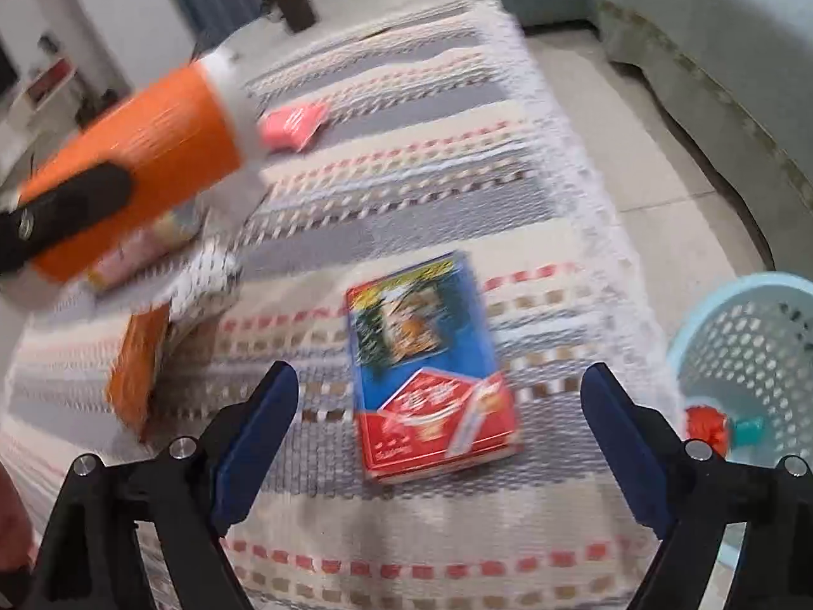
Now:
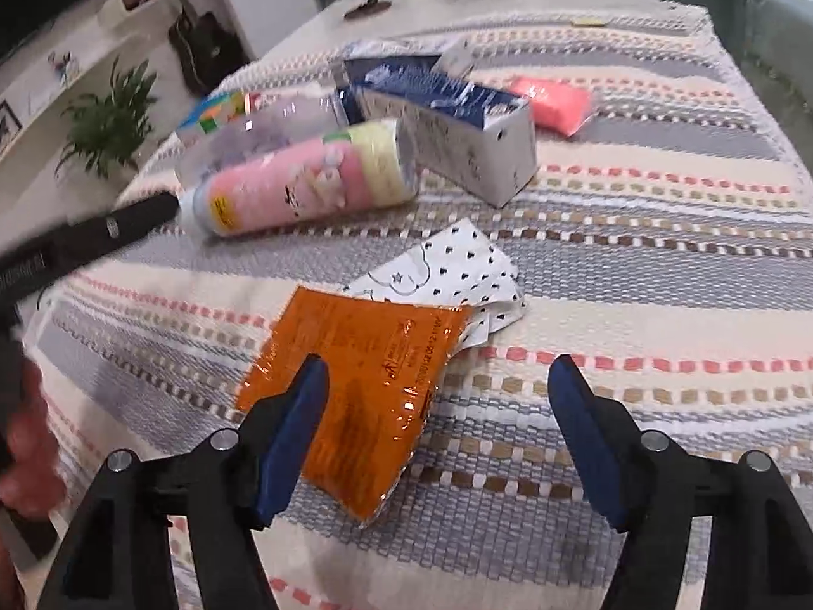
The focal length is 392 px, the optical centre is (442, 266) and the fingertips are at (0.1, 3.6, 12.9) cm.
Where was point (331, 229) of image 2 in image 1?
[156, 269]
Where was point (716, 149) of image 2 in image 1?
[437, 113]
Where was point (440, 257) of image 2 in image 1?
[195, 272]
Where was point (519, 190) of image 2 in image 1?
[255, 208]
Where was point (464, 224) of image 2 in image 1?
[209, 245]
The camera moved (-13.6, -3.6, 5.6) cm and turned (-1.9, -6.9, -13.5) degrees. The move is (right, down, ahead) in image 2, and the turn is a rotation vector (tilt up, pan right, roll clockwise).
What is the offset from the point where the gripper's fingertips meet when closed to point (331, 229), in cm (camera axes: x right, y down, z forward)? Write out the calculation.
Same point in image 1: (156, 269)
Lens distortion: too large to triangulate
Depth by eye ≈ 23.7 cm
Right of the camera ≈ -6.9 cm
Down from the camera ≈ -2.3 cm
Offset = (right, down, depth) − fingertips = (-6.9, -2.3, 23.7) − (0.1, 3.6, 12.9) = (-7.0, -5.9, 10.8) cm
Between the fingers? no
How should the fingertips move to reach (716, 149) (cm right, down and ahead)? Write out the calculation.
Same point in image 1: (437, 113)
Lens distortion: too large to triangulate
Depth by eye ≈ 21.6 cm
Right of the camera ≈ 19.2 cm
Down from the camera ≈ -8.2 cm
Offset = (right, down, depth) − fingertips = (19.2, -8.2, 21.6) − (0.1, 3.6, 12.9) = (19.1, -11.8, 8.7) cm
Between the fingers? no
